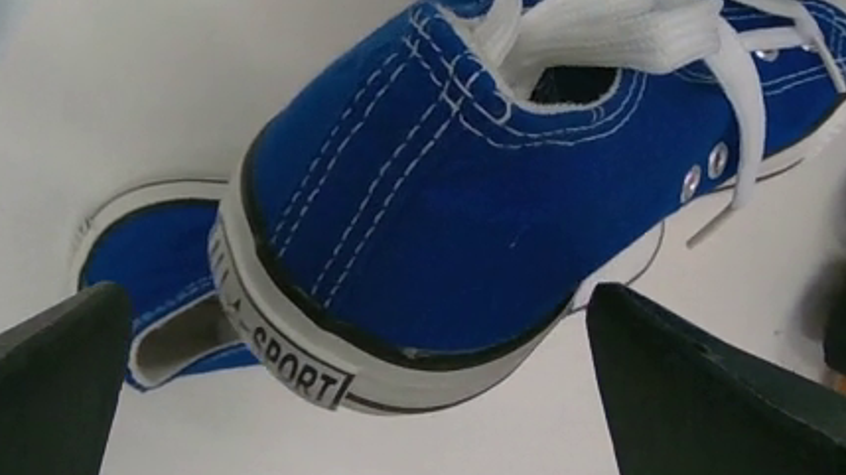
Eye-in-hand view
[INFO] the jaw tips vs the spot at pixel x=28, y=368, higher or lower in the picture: Higher
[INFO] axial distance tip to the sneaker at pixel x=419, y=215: 0.6cm
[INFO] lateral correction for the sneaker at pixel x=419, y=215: Right
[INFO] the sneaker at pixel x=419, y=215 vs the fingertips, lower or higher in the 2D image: Higher
